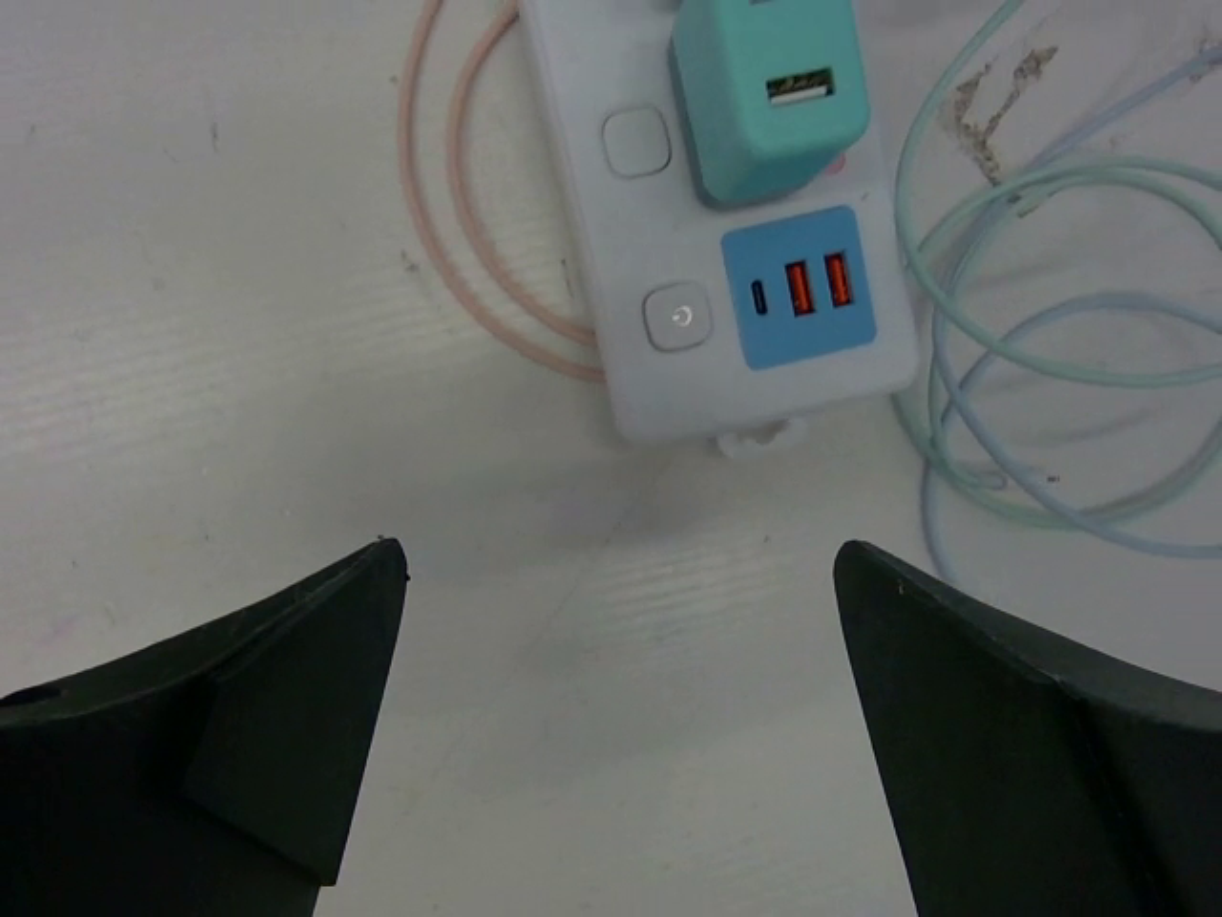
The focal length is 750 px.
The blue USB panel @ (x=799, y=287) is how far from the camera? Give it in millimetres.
Approx. 190 mm.
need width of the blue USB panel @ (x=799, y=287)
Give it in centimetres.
Approx. 3.4 cm.
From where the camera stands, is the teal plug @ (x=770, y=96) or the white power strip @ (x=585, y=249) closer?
The teal plug.
